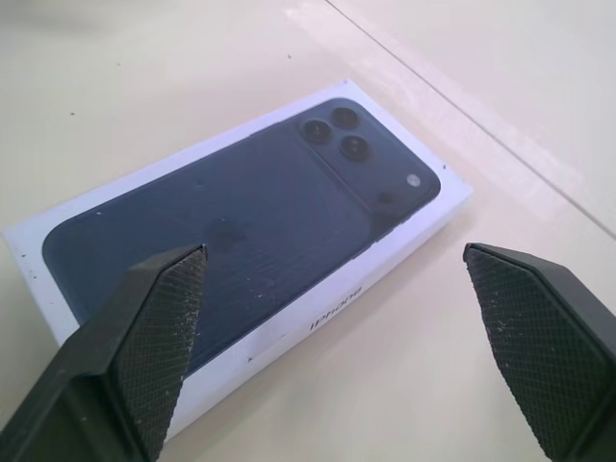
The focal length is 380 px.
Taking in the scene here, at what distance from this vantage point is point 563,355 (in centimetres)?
6.5

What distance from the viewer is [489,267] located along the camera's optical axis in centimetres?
9.1

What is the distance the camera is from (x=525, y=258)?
0.081 metres

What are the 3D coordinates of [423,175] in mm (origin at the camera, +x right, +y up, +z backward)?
(59, 27, -186)

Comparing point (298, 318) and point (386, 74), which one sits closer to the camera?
point (298, 318)

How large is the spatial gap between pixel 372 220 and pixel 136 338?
0.396 feet

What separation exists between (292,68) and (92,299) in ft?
0.646

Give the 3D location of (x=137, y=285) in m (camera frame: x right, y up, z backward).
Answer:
(-0.031, -0.010, -0.072)

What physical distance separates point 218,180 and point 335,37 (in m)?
0.184

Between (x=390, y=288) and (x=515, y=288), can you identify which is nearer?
(x=515, y=288)

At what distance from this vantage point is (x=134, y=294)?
6.9 centimetres

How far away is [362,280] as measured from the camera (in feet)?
0.505

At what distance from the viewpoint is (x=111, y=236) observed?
144mm

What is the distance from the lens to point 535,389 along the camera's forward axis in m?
0.073

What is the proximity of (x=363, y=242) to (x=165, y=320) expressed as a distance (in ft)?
0.333

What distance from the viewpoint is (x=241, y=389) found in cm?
14.2
